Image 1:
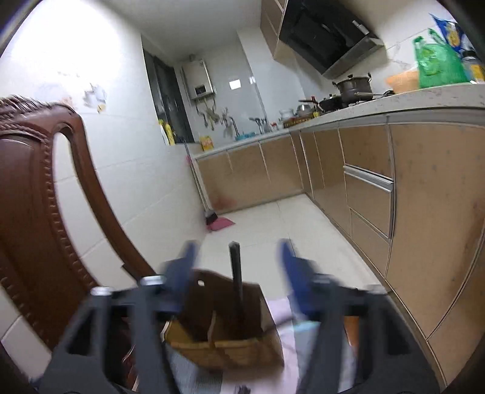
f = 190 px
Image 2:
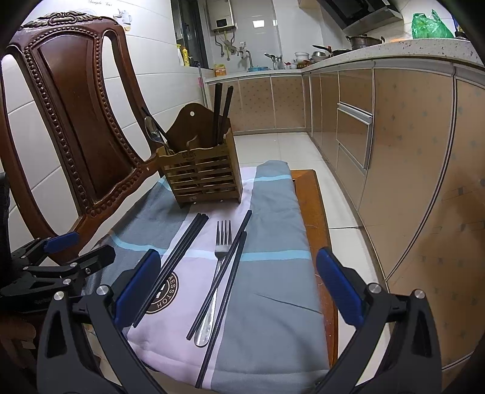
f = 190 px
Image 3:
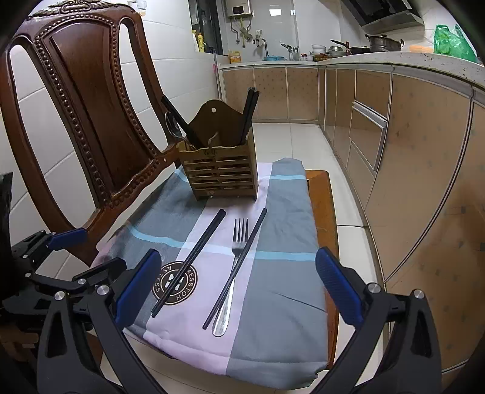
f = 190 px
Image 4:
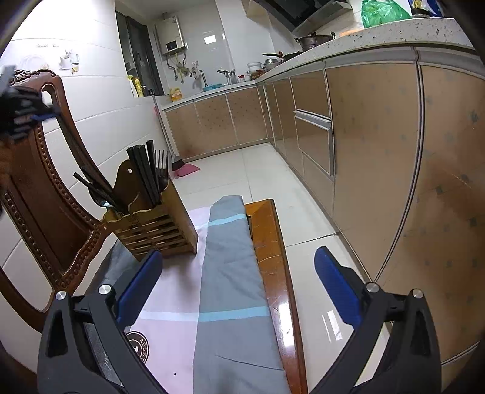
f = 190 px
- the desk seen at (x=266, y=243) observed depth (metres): 0.33
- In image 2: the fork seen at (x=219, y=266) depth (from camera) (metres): 0.25
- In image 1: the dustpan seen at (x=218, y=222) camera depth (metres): 2.00
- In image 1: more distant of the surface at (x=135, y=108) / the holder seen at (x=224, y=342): surface at (x=135, y=108)
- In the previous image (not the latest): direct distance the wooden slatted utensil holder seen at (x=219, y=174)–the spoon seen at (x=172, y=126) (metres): 0.14
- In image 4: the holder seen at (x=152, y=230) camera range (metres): 0.31
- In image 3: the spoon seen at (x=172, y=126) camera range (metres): 0.34
